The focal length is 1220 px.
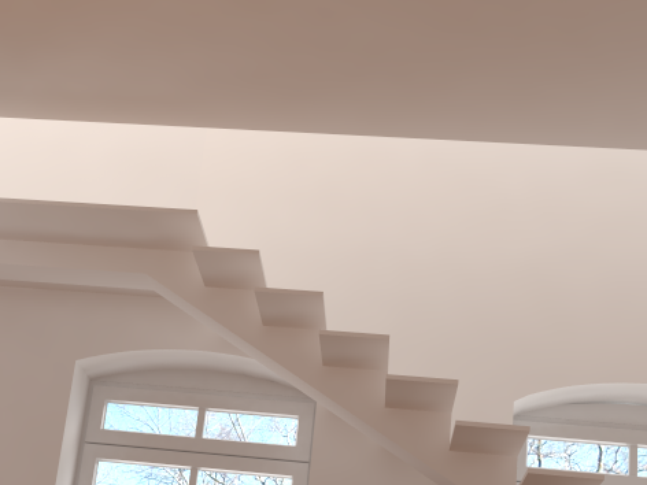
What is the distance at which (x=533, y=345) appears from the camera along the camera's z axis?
6317mm

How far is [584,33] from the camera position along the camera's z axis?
4614 millimetres

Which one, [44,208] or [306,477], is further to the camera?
[306,477]

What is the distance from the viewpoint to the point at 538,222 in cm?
659

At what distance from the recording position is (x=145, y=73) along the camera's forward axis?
5.11 m

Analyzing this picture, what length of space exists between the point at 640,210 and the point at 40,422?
11.0ft

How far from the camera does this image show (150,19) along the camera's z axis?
4744mm

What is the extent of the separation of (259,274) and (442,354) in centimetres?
124

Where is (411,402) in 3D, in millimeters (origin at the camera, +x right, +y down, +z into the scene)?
(391, 708, 5397)

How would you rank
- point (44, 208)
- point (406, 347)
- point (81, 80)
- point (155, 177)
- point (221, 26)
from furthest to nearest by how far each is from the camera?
point (155, 177) → point (406, 347) → point (44, 208) → point (81, 80) → point (221, 26)

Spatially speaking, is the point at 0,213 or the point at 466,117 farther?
the point at 0,213

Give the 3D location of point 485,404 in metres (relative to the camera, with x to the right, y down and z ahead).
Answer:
(0.82, 0.83, 6.20)

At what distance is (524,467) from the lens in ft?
21.0

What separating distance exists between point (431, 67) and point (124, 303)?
240 centimetres

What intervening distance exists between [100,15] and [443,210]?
2.52 metres

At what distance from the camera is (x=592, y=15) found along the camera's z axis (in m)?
4.51

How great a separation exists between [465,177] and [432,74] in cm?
182

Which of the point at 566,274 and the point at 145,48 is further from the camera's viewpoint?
the point at 566,274

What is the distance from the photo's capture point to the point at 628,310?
637 centimetres

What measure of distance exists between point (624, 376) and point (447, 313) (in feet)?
3.07

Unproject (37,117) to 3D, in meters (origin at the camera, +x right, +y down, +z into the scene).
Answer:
(-1.31, -0.57, 5.54)

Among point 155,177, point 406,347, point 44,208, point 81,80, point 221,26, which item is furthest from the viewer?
point 155,177

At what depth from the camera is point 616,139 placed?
530 cm
